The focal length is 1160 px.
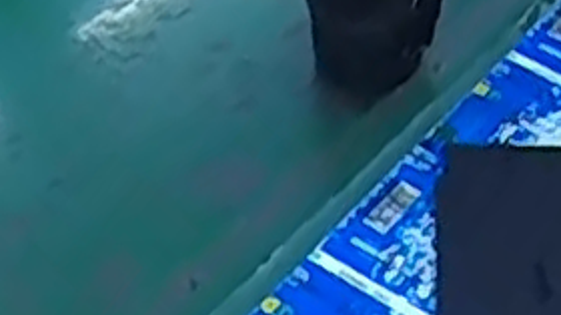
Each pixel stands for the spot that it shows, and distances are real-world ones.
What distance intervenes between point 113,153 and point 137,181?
0.076ft

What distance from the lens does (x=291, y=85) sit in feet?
2.014

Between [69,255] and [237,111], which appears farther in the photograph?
[237,111]

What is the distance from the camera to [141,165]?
0.580m

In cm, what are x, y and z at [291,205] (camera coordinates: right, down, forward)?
(0.5, 2.2, 54.7)

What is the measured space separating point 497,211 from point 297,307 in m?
0.102

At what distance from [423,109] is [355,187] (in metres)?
0.065

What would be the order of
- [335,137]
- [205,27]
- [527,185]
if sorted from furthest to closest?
[205,27] > [335,137] > [527,185]

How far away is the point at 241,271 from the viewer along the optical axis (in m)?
0.524

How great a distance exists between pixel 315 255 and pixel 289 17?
0.555 feet

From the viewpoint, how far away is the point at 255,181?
566mm

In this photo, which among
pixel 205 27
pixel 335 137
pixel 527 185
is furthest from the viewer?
pixel 205 27

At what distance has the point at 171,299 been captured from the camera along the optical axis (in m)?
0.522

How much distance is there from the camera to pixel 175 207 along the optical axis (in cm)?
56.1

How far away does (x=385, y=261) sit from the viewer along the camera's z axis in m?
0.527

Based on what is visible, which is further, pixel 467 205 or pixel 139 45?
pixel 139 45

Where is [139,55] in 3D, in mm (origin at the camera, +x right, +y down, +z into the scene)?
(-76, -56, 633)

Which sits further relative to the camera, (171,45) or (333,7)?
(171,45)

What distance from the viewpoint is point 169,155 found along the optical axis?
0.583 m

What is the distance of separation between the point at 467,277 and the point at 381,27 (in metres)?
0.127

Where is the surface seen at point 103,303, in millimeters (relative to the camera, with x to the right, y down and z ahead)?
(-78, 64, 522)

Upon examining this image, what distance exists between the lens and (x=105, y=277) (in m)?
0.533

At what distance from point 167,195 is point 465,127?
6.02 inches
